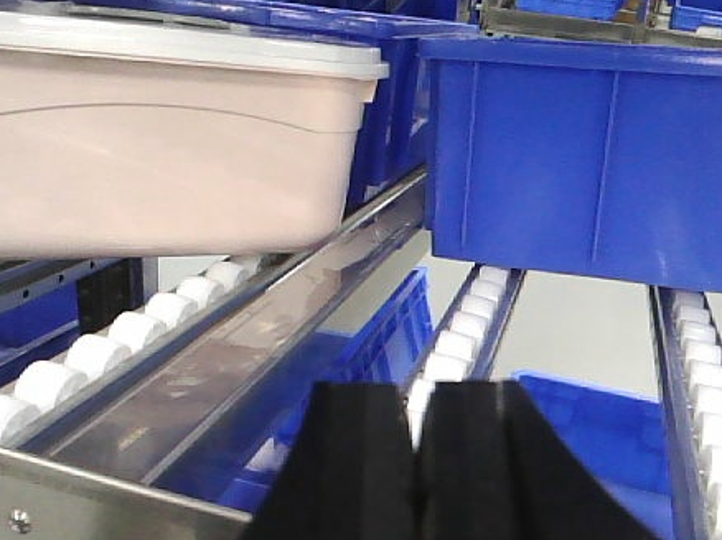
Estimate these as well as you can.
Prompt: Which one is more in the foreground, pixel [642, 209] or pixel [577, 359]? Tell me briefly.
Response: Pixel [642, 209], it seems.

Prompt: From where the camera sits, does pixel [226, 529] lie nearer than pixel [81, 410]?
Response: yes

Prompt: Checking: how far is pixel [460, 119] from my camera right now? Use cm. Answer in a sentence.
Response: The depth is 61.6cm.

